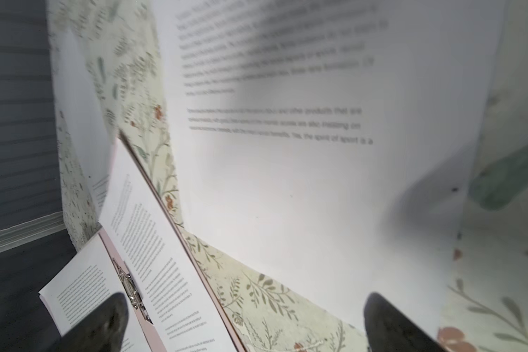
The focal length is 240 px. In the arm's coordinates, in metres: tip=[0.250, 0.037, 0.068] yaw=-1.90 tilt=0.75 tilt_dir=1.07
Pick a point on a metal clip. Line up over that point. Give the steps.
Metal clip: pixel (126, 278)
Where the gripper would land: (320, 232)
Offset right in the picture ≈ -0.329 m
Offset up in the picture ≈ -0.229 m
Picture right, in the arm's axes = (cos(yaw), sin(yaw)) = (cos(-1.90), sin(-1.90)) = (-0.323, -0.946)
Picture up, in the arm's axes = (-sin(yaw), cos(yaw)) = (0.946, -0.323)
Move = offset right × picture right + offset up × picture up = -0.329 × (-0.323, -0.946) + (-0.229) × (0.946, -0.323) = (-0.110, 0.385) m
Goal = tip + move = (0.250, 0.037) + (-0.110, 0.385) = (0.140, 0.422) m
Distance to move = √((-0.110)² + 0.385²) = 0.400 m
Already lined up (within 0.02 m)? 0.400 ≥ 0.02, so no
